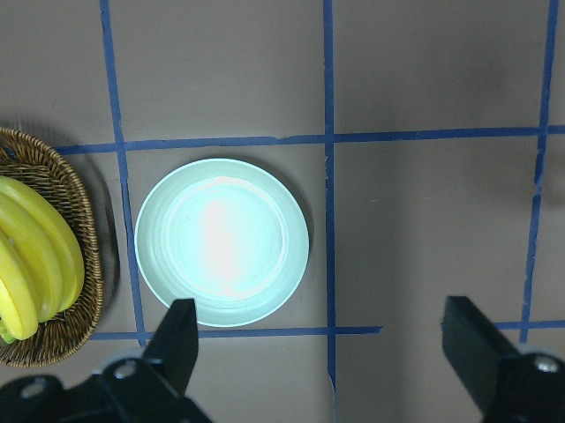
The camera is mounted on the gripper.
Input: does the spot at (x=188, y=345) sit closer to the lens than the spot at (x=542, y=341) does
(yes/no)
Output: yes
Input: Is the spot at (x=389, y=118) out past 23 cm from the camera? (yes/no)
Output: yes
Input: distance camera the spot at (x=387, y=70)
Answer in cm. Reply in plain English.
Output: About 44.9 cm from the camera.
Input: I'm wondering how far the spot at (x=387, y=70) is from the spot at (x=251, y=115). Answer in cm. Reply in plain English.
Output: Around 15.6 cm, point to point.
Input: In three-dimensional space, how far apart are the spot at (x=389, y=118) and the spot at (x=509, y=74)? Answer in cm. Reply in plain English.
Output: roughly 13.7 cm
